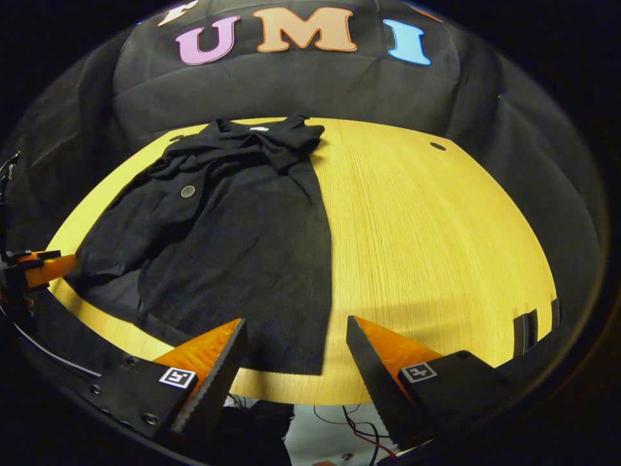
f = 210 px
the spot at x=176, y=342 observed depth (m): 0.138
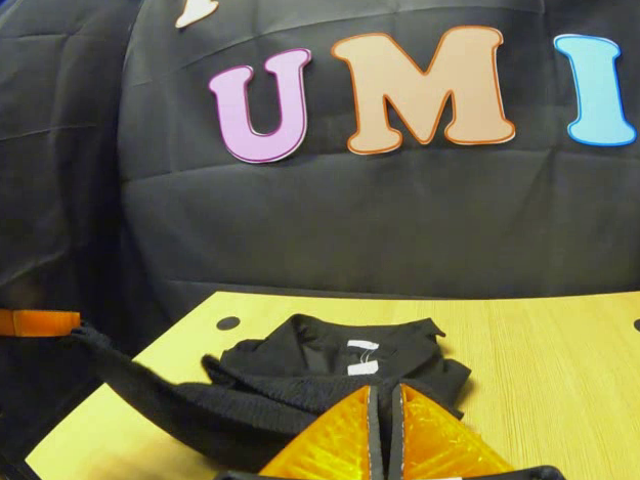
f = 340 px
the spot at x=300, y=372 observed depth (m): 0.467
